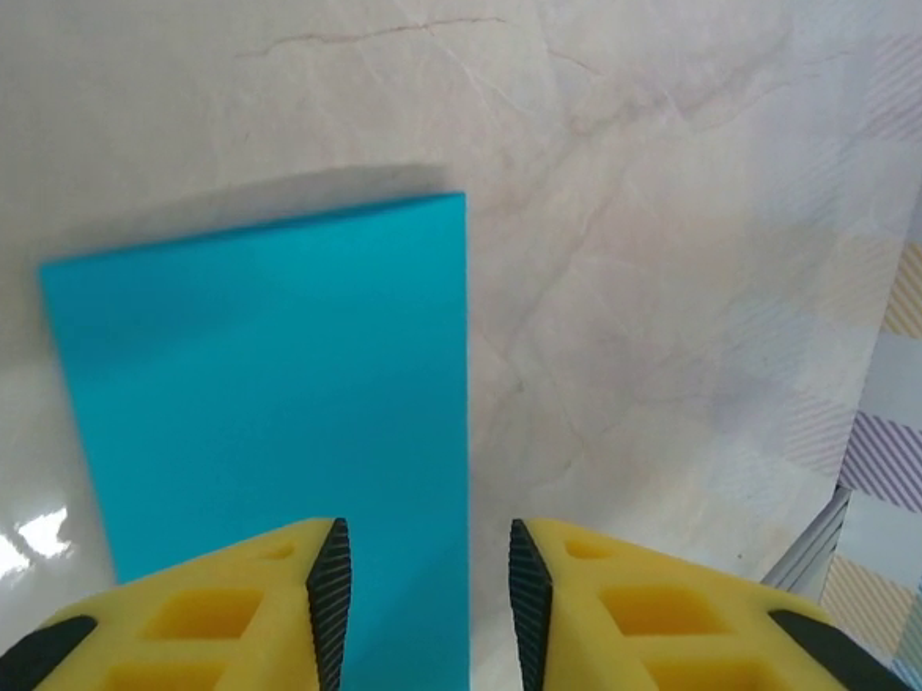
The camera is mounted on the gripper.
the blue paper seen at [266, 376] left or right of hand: left
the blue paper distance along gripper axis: 4.6cm
